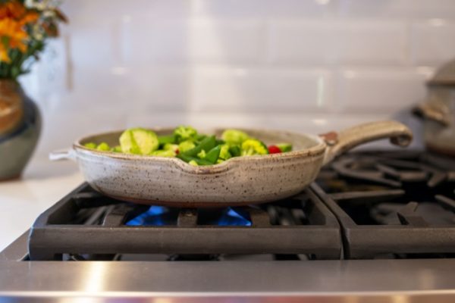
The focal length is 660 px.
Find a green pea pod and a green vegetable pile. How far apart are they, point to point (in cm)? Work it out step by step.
Green pea pod: pixel (193, 159), depth ≈ 65.9 cm
Green vegetable pile: pixel (190, 145), depth ≈ 72.9 cm
Gap across the image ≈ 1.6 cm
Depth gap = 72.9 - 65.9 = 7.0 cm
Straight-line distance = sqrt(gap across the image^2 + depth gap^2) = sqrt(1.6^2 + 7.0^2) = 7.2 cm
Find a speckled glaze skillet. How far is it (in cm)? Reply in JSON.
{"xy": [220, 176], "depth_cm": 61.4}
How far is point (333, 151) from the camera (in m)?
0.79
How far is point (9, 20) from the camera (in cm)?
85.8
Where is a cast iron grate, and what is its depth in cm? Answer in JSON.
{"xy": [183, 229], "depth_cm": 59.9}
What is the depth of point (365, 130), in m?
0.80
